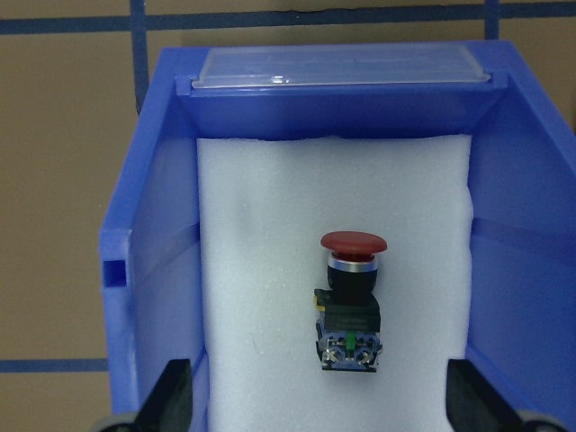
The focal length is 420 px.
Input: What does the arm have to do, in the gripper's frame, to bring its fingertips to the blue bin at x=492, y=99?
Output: right 9.8 centimeters, up 11.4 centimeters, forward 8.2 centimeters
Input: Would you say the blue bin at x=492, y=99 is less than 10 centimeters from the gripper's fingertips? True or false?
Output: false
